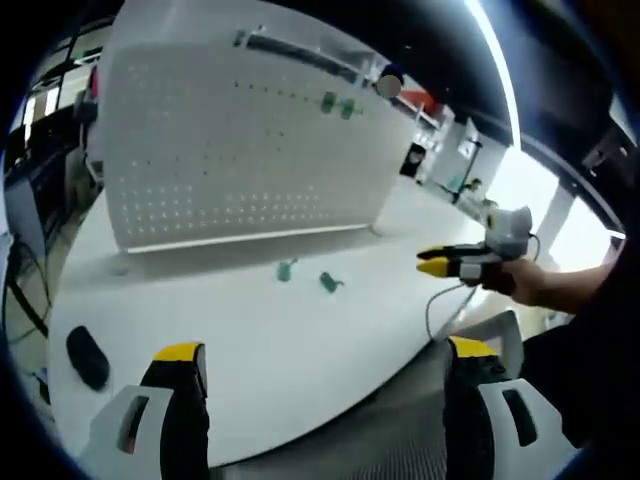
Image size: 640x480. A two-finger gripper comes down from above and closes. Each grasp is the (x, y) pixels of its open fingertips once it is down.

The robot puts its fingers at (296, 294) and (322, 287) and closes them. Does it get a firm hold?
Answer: No

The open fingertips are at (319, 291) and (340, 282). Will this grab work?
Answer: Yes

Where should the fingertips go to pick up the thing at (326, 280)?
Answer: [[314, 286], [339, 280]]

